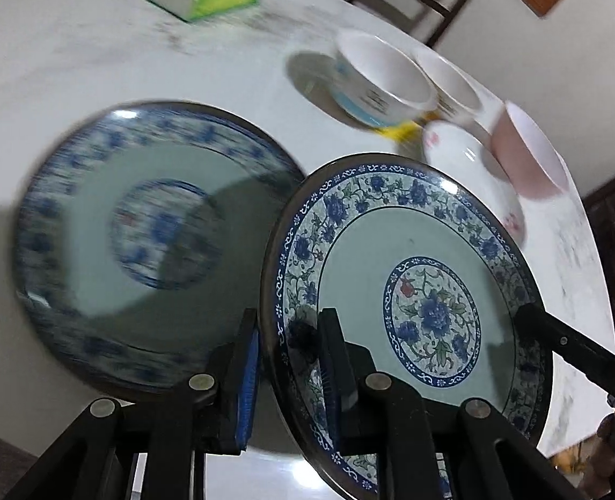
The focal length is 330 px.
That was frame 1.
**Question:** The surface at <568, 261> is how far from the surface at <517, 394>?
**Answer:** ~43.9 centimeters

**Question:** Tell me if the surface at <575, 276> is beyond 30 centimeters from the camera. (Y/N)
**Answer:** Y

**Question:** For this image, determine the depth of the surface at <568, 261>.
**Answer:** The surface at <568, 261> sits about 44.4 centimeters away.

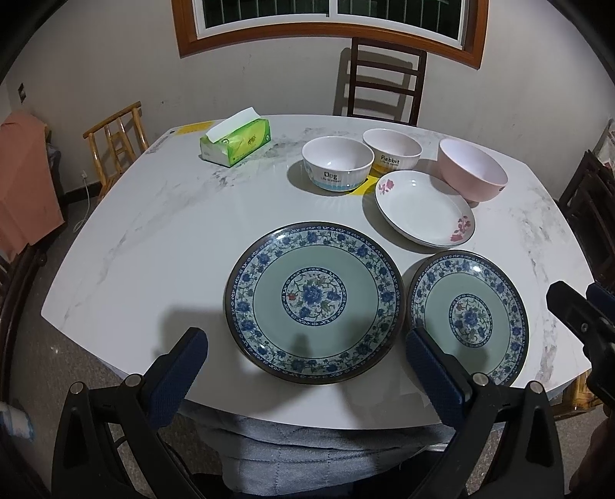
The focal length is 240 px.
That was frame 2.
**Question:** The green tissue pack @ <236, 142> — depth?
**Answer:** 40.7 centimeters from the camera.

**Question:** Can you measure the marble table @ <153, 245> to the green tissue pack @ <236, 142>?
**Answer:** 24.8 centimeters or so.

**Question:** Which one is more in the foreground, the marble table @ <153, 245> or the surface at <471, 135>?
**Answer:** Looks like the marble table @ <153, 245>.

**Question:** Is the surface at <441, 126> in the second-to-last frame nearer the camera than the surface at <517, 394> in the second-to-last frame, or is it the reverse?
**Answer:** That would be the surface at <517, 394> in the second-to-last frame.

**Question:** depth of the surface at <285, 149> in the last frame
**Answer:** 46.6 centimeters.

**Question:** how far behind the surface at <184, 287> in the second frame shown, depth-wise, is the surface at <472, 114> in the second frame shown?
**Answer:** About 61.3 centimeters.

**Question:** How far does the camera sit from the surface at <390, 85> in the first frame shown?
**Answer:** 33.4 centimeters.

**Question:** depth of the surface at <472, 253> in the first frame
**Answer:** It's 19.6 centimeters away.

